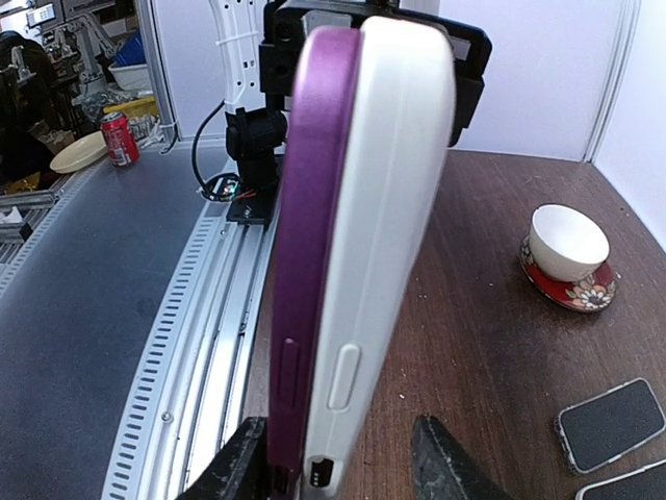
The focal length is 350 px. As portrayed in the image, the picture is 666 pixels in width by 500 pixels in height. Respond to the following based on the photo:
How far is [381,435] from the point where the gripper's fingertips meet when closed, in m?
0.236

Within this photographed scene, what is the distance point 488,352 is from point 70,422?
1.539 feet

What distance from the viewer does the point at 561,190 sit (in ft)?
1.939

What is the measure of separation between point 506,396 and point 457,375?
0.190ft

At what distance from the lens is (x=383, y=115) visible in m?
0.041

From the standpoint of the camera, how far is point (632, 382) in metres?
0.292

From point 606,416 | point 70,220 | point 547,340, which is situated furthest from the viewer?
point 70,220

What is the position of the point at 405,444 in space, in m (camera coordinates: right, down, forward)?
(0.061, 0.180, 0.285)

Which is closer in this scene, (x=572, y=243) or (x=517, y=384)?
(x=517, y=384)

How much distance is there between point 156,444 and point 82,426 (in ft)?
0.314

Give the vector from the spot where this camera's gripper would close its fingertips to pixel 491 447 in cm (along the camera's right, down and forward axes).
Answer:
(14.3, 13.4, 18.3)

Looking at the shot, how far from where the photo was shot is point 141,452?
0.265 metres

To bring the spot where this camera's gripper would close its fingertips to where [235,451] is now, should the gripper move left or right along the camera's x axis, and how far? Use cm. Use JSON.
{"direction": "left", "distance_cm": 2.6}

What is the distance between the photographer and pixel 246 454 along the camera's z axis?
0.070m

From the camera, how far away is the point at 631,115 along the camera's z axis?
560 millimetres

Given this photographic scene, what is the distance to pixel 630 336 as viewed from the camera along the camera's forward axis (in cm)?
34.7

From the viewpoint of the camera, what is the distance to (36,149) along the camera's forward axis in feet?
4.008

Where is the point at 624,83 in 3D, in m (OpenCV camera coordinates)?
(0.654, -0.374, 0.558)

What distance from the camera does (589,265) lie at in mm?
349

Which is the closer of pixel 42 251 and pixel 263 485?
pixel 263 485

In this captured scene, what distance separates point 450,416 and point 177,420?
266 mm

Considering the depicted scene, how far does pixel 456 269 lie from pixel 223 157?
485mm

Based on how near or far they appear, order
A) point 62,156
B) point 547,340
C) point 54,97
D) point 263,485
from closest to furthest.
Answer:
point 263,485, point 547,340, point 62,156, point 54,97

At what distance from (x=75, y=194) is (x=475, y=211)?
774 mm

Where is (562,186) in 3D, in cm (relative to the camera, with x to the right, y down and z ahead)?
(44.8, -12.1, 60.1)

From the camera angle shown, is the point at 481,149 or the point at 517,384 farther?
the point at 481,149

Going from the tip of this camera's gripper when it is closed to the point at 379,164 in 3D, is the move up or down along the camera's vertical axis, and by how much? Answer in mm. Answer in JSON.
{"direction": "up", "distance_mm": 65}
